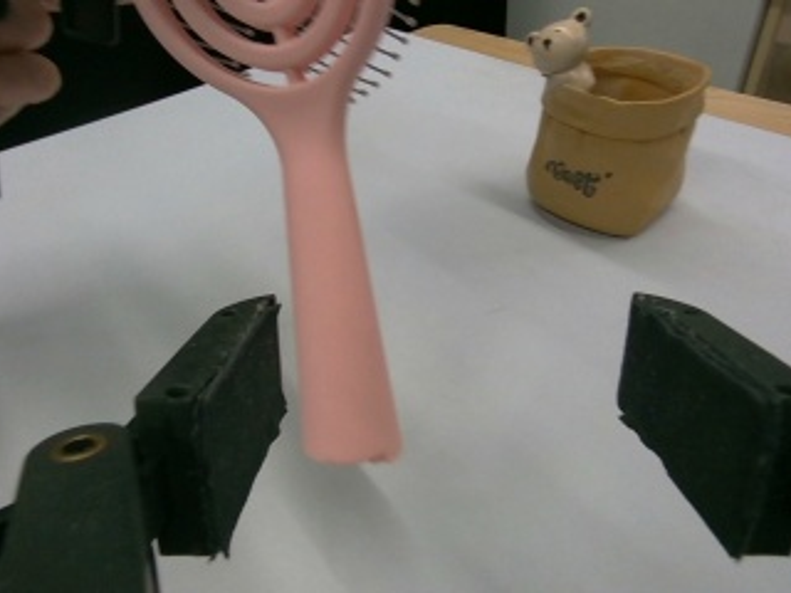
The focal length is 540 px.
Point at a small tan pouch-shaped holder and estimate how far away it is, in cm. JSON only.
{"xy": [616, 137], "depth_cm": 25.4}
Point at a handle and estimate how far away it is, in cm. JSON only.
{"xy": [337, 307], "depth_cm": 14.7}
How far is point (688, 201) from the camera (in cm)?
30.9
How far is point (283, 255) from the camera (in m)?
0.317
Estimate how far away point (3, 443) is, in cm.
23.6
